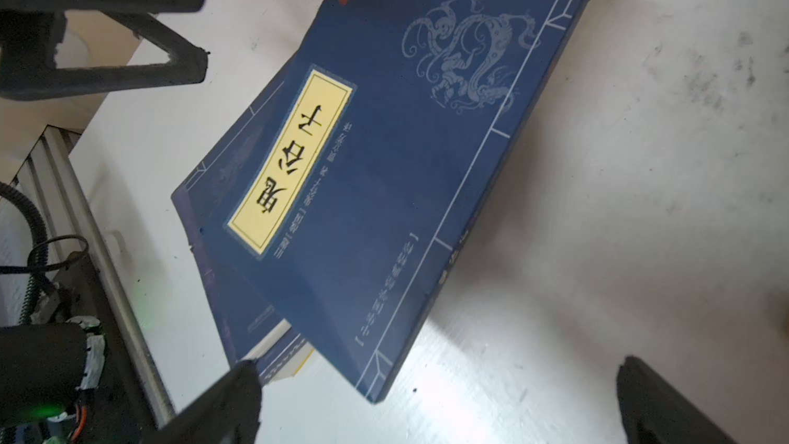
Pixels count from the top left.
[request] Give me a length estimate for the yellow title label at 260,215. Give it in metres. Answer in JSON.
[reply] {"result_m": 0.091}
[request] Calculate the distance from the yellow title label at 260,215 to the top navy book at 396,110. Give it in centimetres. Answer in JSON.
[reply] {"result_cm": 8.8}
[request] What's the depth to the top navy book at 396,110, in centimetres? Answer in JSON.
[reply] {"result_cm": 16.4}
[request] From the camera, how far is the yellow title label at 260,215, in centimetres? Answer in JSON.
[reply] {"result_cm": 18.1}
